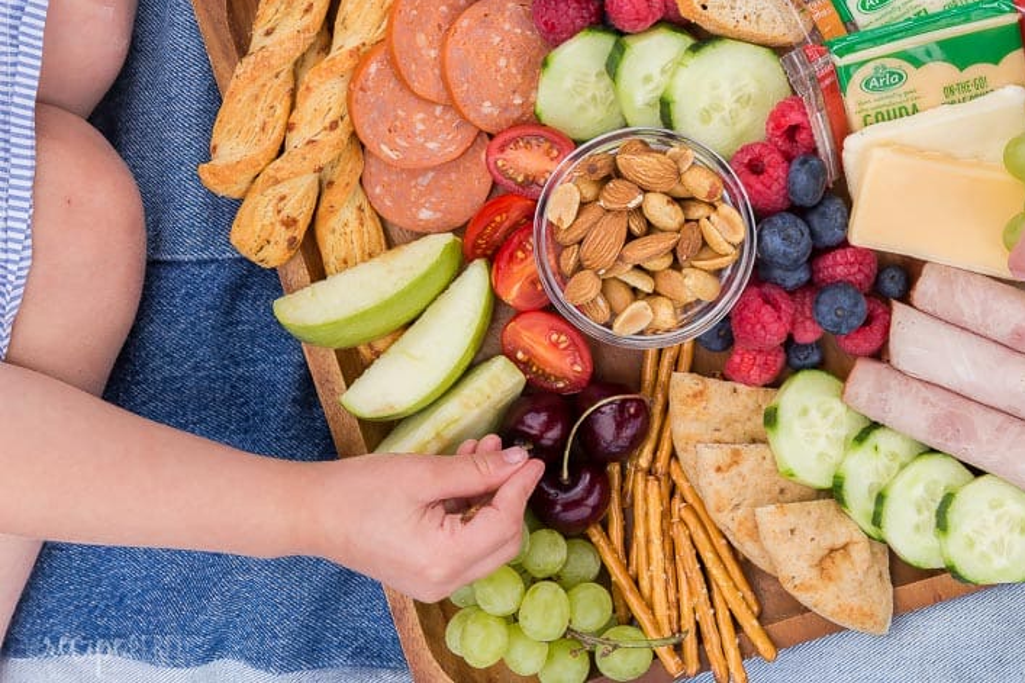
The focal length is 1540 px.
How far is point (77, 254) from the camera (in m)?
0.607
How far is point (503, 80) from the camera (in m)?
0.610
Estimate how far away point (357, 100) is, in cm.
60.8
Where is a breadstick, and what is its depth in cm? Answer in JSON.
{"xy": [329, 89], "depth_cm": 60.9}
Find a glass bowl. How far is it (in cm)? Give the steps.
Position in the image: (618, 200)
Endpoints: (557, 168), (731, 308)
Apparent size = sqrt((731 - 557)^2 + (308 - 168)^2) = 223 px
True size: about 8.6 cm
Depth = focal length * true size / apparent size = 1540 * 8.6 / 223 = 59.4 cm
